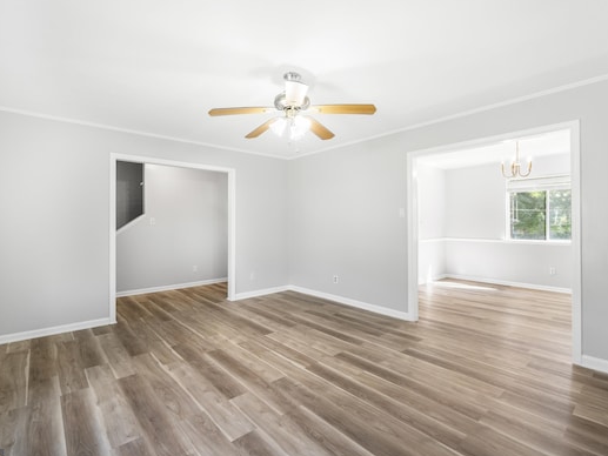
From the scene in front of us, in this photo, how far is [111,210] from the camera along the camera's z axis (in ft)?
12.7

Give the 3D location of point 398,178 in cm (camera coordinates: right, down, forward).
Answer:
(128, -68, 404)

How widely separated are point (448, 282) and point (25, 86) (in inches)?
284

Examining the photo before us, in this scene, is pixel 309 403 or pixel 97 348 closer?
pixel 309 403

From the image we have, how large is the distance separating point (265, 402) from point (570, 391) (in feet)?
7.54

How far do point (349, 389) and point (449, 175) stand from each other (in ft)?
20.8

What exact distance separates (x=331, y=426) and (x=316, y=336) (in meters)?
1.50

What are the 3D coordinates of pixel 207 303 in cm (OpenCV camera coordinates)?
(-155, 122, 483)

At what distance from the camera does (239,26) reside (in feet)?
6.10

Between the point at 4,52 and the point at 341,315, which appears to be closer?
the point at 4,52

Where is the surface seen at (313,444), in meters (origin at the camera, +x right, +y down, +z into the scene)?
(0.05, 1.26, 1.75)

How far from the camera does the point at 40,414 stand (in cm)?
204

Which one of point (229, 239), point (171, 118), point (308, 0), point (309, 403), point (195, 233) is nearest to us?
point (308, 0)

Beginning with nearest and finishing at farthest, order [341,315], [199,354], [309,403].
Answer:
[309,403]
[199,354]
[341,315]

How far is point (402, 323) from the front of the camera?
12.6 feet

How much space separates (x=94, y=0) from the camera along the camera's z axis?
5.42 ft

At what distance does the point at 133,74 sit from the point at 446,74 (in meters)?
2.62

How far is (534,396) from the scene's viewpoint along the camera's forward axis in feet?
7.22

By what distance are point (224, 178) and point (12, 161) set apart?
3.59 meters

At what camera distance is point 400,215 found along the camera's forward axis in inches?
159

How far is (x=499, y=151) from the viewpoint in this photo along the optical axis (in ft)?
17.4

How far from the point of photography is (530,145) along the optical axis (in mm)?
5005
